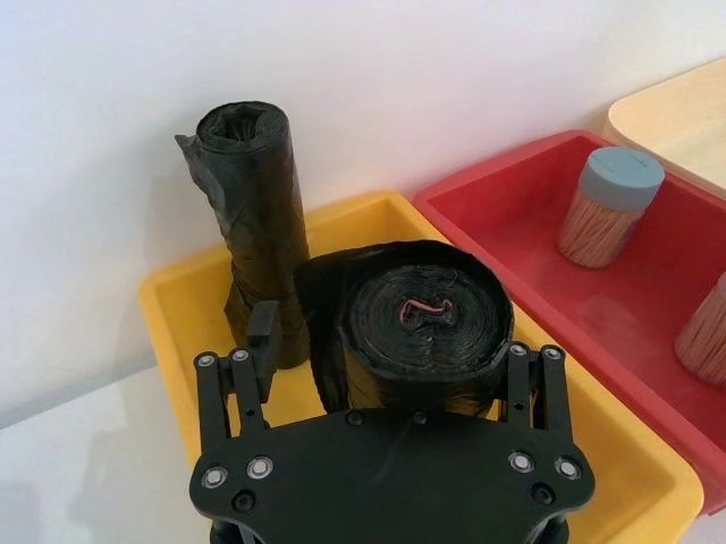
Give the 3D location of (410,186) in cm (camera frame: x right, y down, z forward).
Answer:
(3.6, -6.5, 33.3)

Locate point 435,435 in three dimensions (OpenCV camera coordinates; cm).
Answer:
(1.8, 4.0, 10.8)

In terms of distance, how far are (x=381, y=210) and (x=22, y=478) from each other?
26.9cm

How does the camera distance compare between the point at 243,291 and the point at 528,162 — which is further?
the point at 528,162

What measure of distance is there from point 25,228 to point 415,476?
233 mm

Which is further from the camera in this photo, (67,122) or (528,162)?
(528,162)

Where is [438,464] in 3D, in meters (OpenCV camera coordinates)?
(0.017, 0.044, 0.101)

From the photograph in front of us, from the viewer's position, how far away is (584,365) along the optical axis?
0.690 ft

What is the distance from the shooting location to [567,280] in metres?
0.351

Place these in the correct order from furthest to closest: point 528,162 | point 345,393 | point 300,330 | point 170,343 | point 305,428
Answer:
point 528,162, point 300,330, point 170,343, point 345,393, point 305,428

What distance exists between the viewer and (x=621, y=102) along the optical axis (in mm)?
390

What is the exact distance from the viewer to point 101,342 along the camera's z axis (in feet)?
0.956

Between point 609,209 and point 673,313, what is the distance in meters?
0.091

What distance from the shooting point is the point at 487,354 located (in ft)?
0.419

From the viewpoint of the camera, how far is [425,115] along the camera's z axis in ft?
0.981

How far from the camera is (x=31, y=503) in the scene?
23.9cm

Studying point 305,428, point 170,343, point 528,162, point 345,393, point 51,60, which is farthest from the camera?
point 528,162

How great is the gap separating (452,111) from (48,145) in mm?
240

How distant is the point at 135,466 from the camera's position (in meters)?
0.255

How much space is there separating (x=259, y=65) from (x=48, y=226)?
0.138m

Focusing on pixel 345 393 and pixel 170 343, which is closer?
pixel 345 393

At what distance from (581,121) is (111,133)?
0.375 meters

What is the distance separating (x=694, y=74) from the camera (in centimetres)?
43.3
